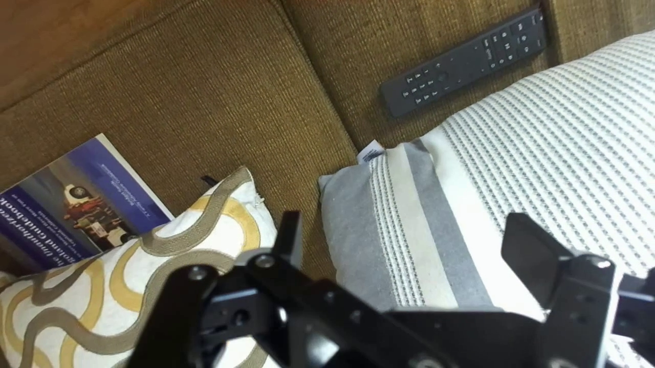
Panning a tight window horizontally from the remote toward the book: is that a pan to the right or left?
left
Pushing the wavy pillow near (118, 286) rightward: does that bring it nearer the image centre?
yes
Taking error as where the robot ended minus where it should be, in image x increasing rightward: if it should be at the remote but ended at the book, is the error positive or negative?
negative
